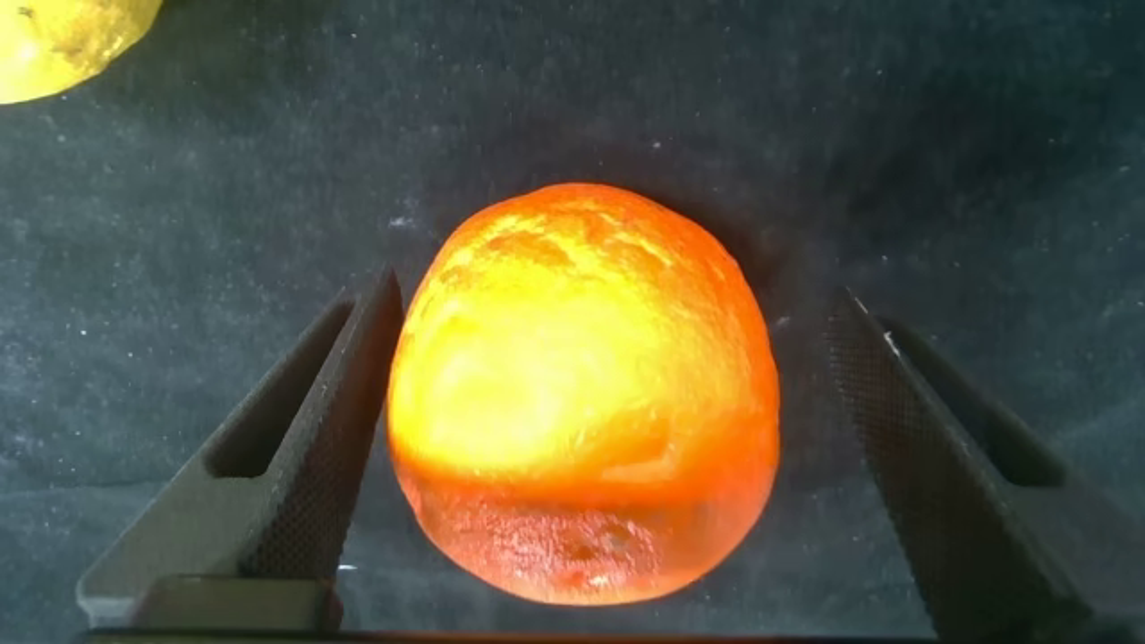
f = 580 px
1. Hey, how wide's the orange?
(A) 11.5 cm (B) 21.1 cm (C) 6.2 cm
C
2. Checking: how far is the orange from my camera right now?
(A) 4.6 cm (B) 2.7 cm (C) 7.8 cm
C
